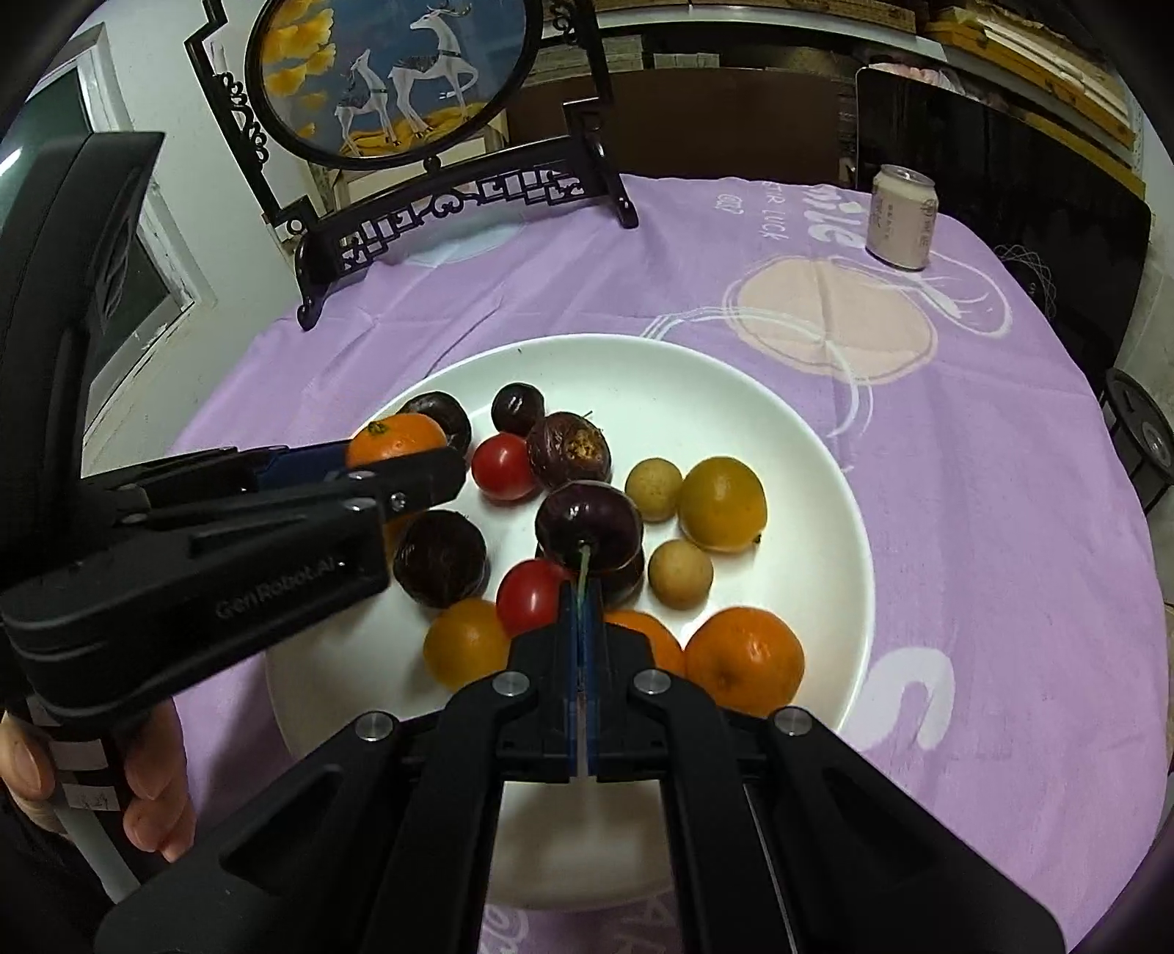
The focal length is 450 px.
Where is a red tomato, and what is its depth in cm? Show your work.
Location: (503, 475)
Endpoints: (493, 437), (510, 501)
Apparent size = sqrt((510 - 493)^2 + (501 - 437)^2) = 66 px
Real size: about 3.0 cm
Depth = focal length * real size / apparent size = 450 * 3.0 / 66 = 20.5 cm
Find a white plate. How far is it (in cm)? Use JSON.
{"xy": [572, 846], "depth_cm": 11.9}
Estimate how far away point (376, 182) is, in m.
1.055
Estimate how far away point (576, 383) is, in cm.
24.0
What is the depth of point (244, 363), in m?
0.413
